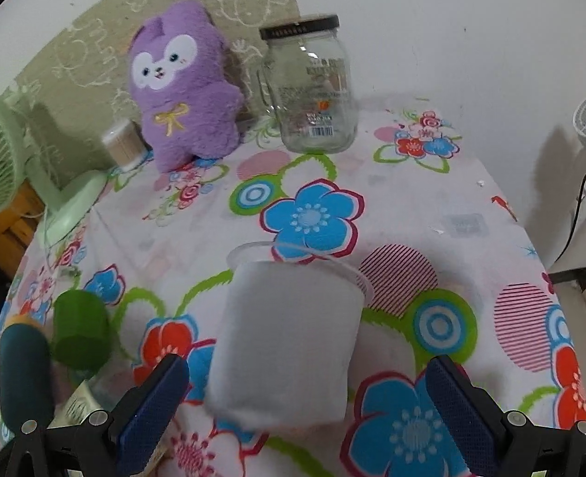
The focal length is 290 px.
**What's the z-distance of the purple plush toy from the camera, in millimetres? Number only.**
268

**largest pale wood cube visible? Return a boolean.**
False

**closer one? the flowered tabletop at 406,182 / pixel 110,380**
pixel 110,380

